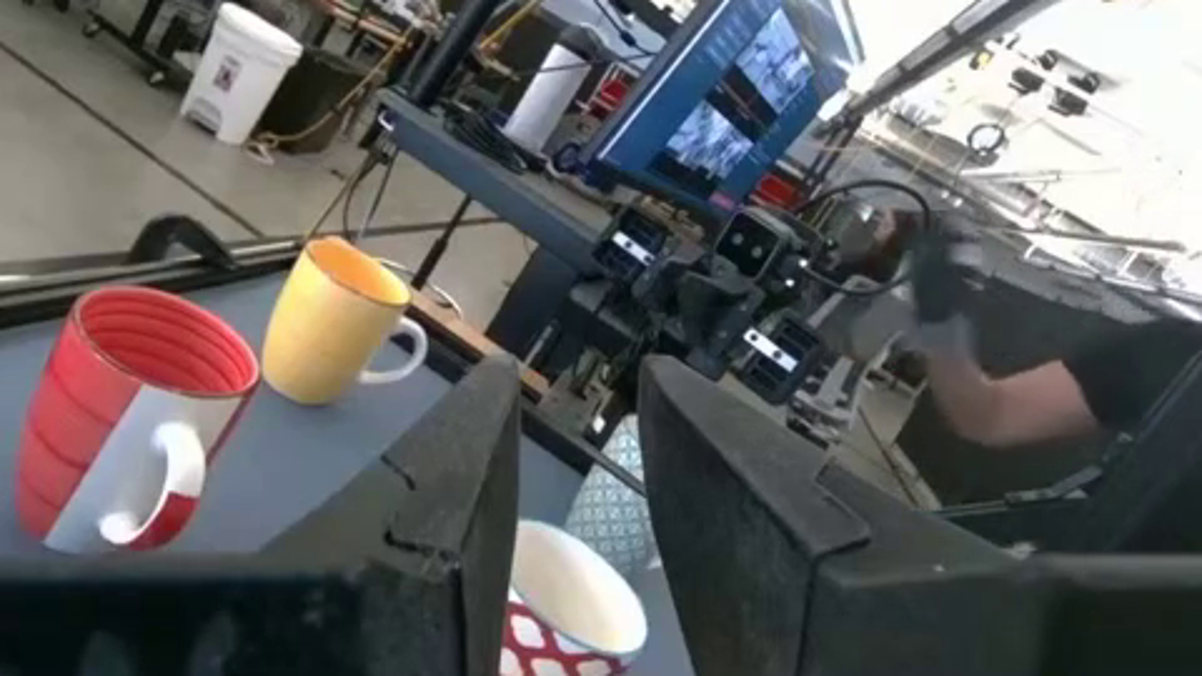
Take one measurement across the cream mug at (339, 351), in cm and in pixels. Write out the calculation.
Physical span ≈ 11.5 cm
Endpoints: (313, 404), (382, 265)
Apparent span = √((382 - 313)² + (404 - 265)²) = 155 px
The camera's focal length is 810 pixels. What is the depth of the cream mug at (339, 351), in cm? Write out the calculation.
Distance = focal length × physical span / apparent span = 810 × 11.5 / 155 = 60.1 cm
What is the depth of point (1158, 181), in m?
4.553
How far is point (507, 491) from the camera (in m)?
0.086
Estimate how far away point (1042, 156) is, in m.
4.799
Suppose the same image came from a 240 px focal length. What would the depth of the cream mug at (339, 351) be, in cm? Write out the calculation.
Distance = focal length × physical span / apparent span = 240 × 11.5 / 155 = 17.8 cm
